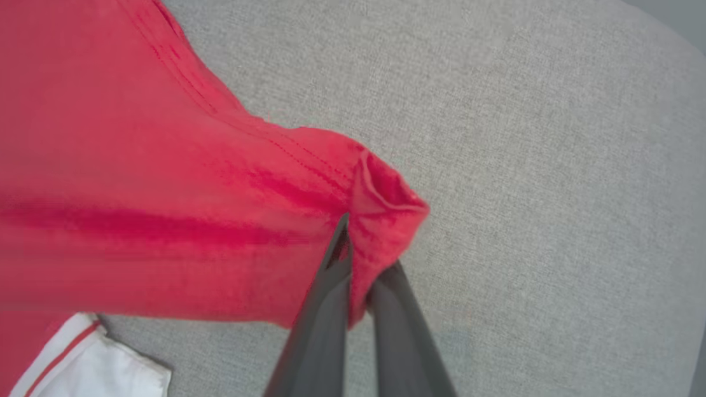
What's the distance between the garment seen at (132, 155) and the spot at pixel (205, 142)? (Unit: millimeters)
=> Approx. 41 millimeters
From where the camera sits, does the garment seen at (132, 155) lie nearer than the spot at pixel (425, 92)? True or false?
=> True
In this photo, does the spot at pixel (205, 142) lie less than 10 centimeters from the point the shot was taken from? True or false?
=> False
